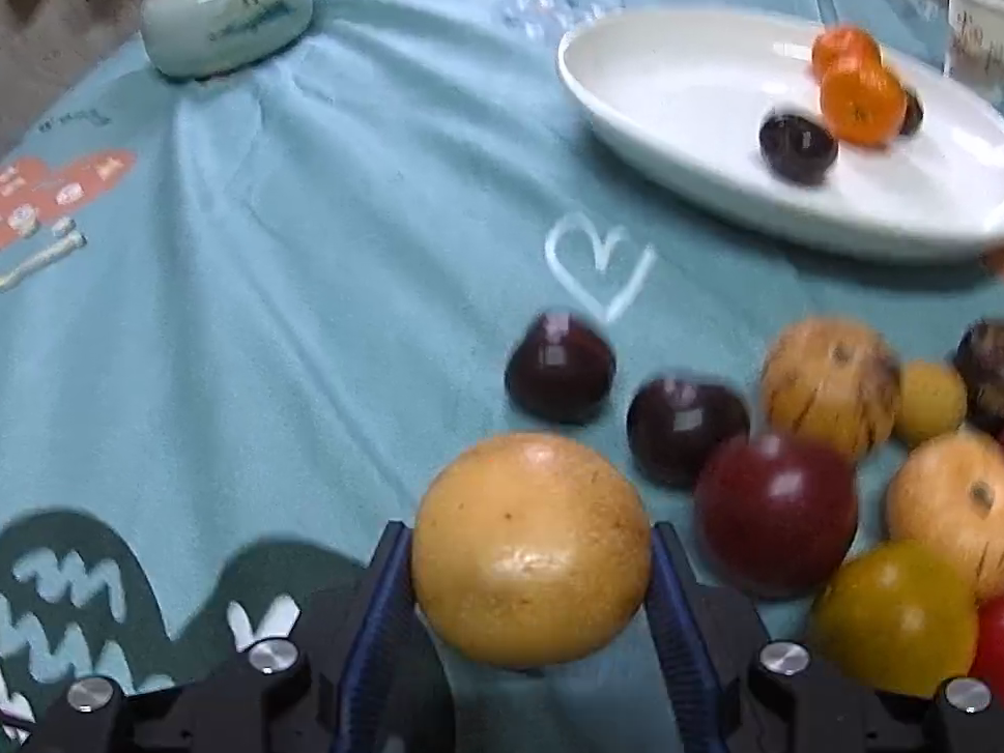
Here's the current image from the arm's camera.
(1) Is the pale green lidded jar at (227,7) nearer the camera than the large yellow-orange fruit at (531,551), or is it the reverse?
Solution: the large yellow-orange fruit
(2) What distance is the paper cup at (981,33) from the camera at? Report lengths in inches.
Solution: 12.6 inches
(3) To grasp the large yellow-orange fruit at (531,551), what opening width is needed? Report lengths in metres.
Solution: 0.042 metres
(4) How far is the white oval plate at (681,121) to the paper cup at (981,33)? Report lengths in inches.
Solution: 11.0 inches
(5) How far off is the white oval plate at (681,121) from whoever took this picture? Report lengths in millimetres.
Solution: 291 millimetres
